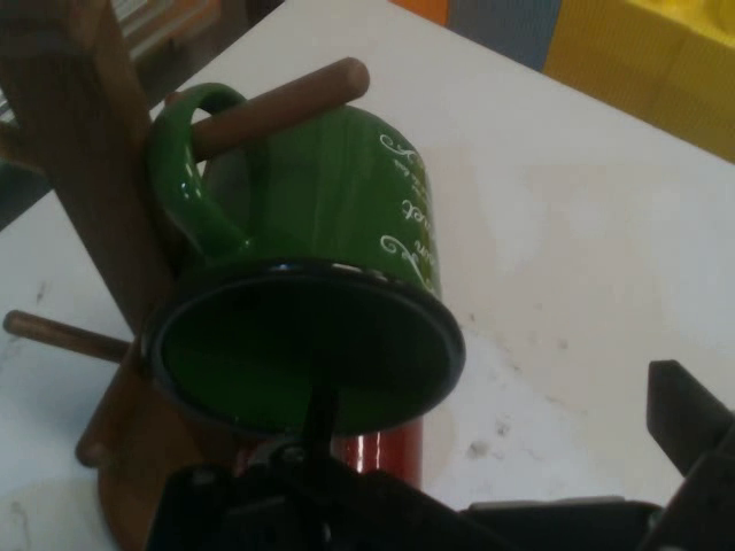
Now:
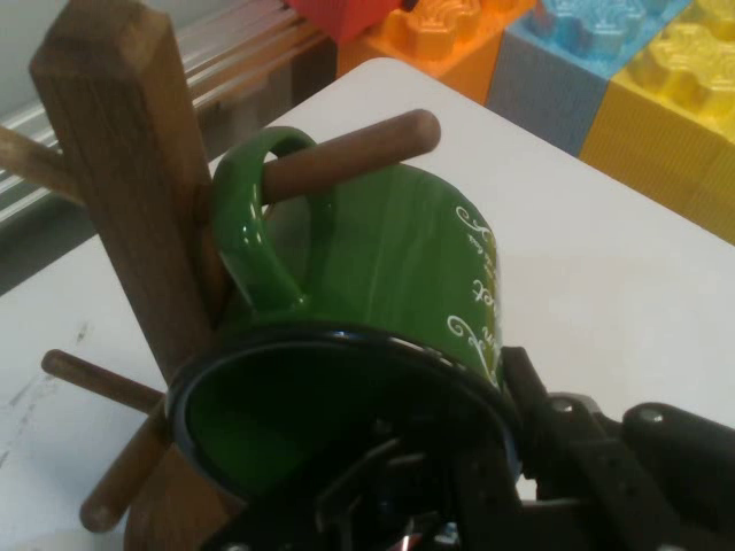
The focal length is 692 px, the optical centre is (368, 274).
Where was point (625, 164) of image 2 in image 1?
[592, 64]
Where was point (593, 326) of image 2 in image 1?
[542, 237]
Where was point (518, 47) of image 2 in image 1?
out of view
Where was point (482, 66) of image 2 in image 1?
out of view
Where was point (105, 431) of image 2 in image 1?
[72, 383]
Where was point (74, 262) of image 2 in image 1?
[26, 223]
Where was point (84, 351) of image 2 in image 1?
[44, 310]
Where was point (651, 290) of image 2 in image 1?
[601, 196]
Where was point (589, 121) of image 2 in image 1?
[553, 22]
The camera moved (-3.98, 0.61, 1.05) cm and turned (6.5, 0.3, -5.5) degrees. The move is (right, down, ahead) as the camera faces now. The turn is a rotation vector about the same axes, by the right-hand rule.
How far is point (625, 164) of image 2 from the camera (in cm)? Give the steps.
In image 1: (592, 64)
Lens distortion: small
With the camera's turn undone = (592, 64) rotated by (-6.5, -0.3, 5.5) degrees = (597, 169)
Disparity in x = 597 − 625 = -28 px
Pixels from centre = 597 − 368 = 229 px
Depth = (focal length × move right − pixels from centre × move ahead) ÷ disparity = (692 × (-3.98) − 229 × 1.05) ÷ (-28) = (-2754.16 − 240.45) ÷ (-28) = -2994.61 ÷ (-28) = 107.0 cm
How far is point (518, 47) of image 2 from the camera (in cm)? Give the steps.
In image 1: out of view, so can't triangulate
Depth ≈ 107.5 cm
